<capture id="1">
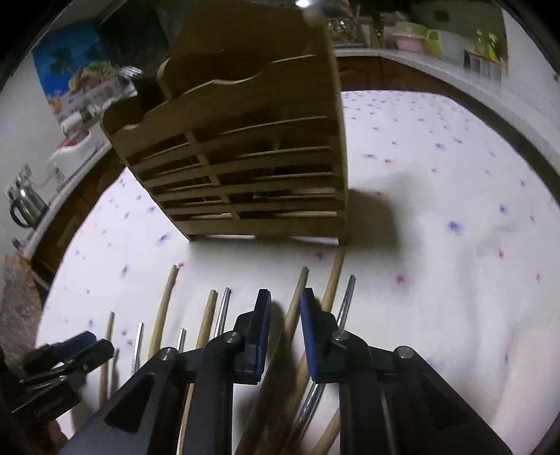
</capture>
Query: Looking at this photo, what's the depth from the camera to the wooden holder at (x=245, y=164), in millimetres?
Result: approx. 105 mm
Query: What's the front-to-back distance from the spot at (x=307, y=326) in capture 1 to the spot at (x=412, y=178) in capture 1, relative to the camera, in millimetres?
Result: approx. 74 mm
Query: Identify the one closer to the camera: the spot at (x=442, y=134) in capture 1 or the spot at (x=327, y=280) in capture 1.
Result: the spot at (x=327, y=280) in capture 1
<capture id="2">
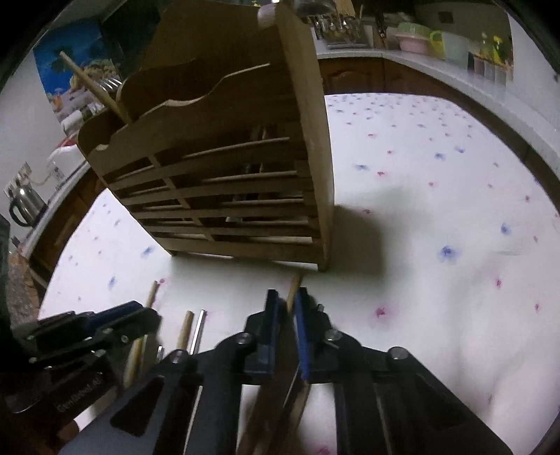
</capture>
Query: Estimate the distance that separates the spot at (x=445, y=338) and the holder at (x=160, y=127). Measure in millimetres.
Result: approx. 172 mm
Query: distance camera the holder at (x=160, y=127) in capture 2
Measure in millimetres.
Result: approx. 69 mm
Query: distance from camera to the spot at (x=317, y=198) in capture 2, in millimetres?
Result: approx. 91 mm
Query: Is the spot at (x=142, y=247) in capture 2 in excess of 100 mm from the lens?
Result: yes
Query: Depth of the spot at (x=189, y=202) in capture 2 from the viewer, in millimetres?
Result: approx. 109 mm
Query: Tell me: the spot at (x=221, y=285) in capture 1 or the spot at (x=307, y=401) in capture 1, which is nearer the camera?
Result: the spot at (x=307, y=401) in capture 1
